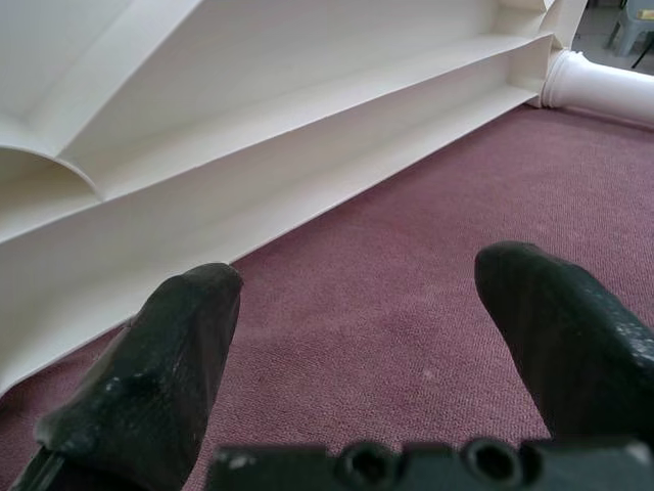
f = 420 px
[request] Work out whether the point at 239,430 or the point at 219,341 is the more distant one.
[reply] point at 239,430
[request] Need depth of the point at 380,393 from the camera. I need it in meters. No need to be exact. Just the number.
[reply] 0.18
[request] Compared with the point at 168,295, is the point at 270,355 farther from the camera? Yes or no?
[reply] Yes.
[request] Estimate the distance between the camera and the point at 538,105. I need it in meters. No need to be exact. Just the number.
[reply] 0.47
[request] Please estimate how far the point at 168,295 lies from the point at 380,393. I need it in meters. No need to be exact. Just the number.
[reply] 0.13
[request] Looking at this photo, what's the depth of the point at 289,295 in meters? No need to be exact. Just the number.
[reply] 0.23
